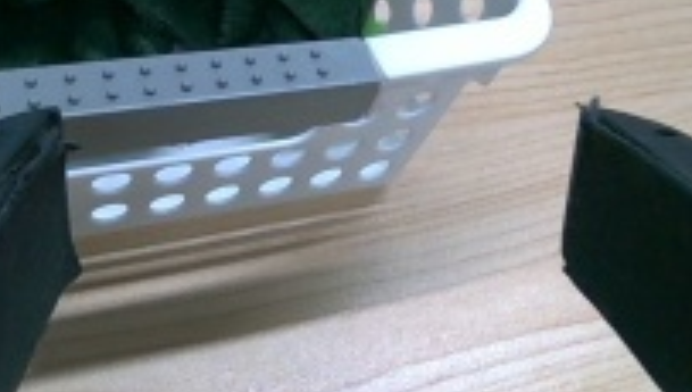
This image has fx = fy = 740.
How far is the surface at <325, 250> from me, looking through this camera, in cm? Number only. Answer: 20.3
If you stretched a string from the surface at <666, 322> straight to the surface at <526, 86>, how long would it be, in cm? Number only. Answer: 17.8
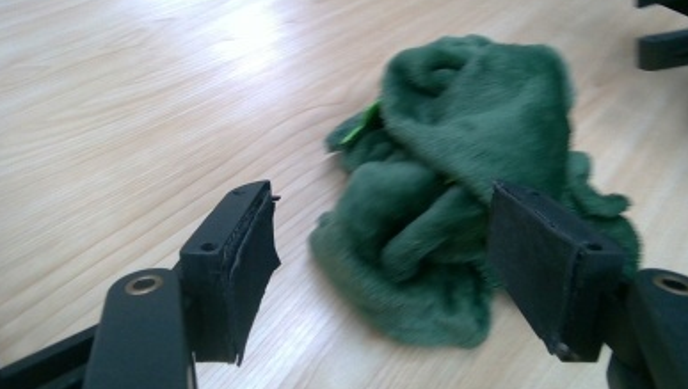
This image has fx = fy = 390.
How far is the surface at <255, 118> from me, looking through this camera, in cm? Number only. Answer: 25.3
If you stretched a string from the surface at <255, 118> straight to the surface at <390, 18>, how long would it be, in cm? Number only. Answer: 16.1
